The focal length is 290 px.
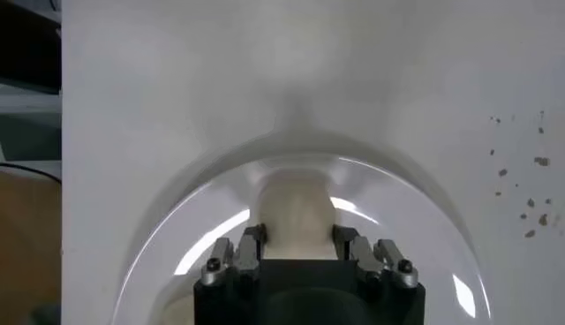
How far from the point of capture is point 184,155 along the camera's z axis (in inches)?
9.99

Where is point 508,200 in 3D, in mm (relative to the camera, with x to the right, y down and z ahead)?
(212, 34, 272)

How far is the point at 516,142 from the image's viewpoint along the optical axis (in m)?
0.28

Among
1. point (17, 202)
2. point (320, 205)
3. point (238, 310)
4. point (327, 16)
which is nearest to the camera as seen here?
point (238, 310)

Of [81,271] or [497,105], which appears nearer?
[81,271]

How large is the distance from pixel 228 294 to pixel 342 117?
0.18 meters

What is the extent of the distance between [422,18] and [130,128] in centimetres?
28.8

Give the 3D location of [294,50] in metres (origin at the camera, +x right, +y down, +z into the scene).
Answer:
(0.008, -0.103, 0.263)

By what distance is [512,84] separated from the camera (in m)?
0.28

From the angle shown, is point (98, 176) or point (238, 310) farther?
point (98, 176)

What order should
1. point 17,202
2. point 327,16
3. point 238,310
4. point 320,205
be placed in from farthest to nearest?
point 17,202 → point 327,16 → point 320,205 → point 238,310

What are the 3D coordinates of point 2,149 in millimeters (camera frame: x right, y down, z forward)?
(-717, -36, 727)

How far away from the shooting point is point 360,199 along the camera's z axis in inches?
9.79

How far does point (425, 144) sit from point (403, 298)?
0.554 ft

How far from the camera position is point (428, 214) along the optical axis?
244 mm

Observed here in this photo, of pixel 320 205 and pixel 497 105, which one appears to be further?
pixel 497 105

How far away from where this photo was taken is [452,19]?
275 millimetres

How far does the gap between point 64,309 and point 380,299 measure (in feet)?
0.86

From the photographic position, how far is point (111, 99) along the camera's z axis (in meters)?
0.25

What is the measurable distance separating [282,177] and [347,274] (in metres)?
0.10

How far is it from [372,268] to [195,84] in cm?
20.6

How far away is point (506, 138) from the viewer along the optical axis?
0.28 m

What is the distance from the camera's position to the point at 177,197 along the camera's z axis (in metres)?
0.25
